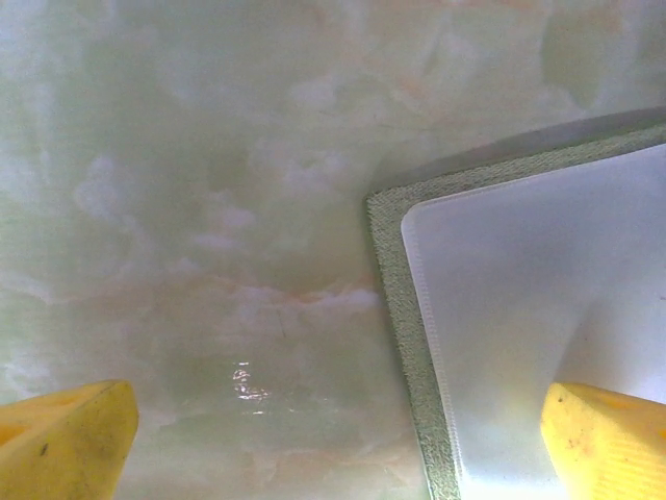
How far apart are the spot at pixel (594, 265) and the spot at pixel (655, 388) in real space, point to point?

3.6 cm

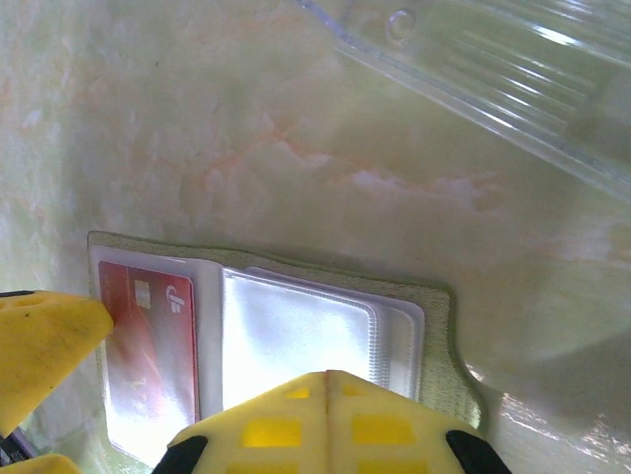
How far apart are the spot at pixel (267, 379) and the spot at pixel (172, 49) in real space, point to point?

13.1 cm

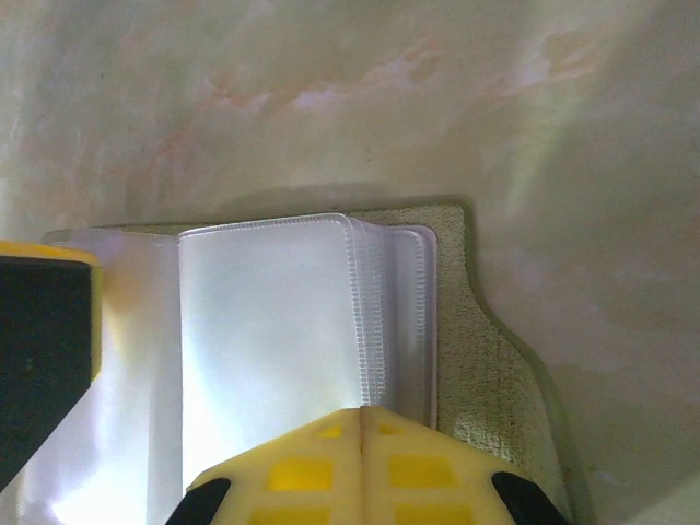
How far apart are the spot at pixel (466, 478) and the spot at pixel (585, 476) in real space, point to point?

3.1 cm

